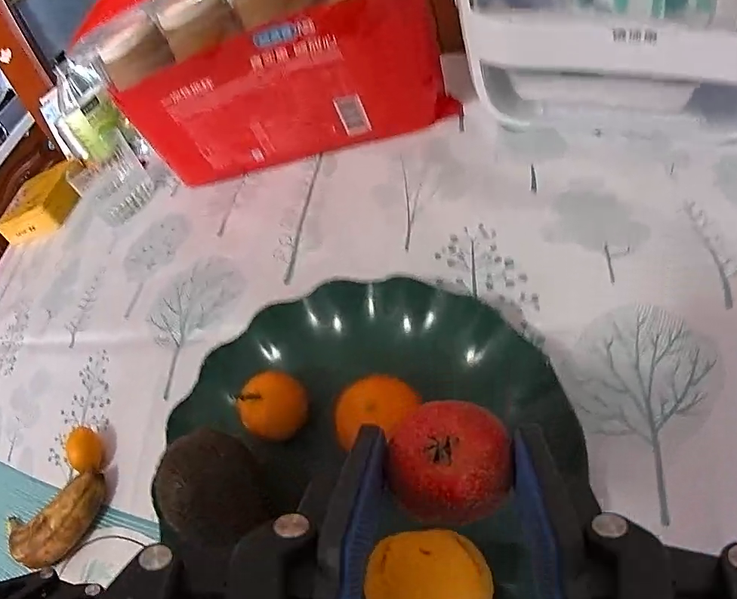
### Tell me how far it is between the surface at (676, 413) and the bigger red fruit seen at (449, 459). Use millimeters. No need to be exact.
171mm

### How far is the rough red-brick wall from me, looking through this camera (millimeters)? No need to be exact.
The camera can't see the rough red-brick wall from here.

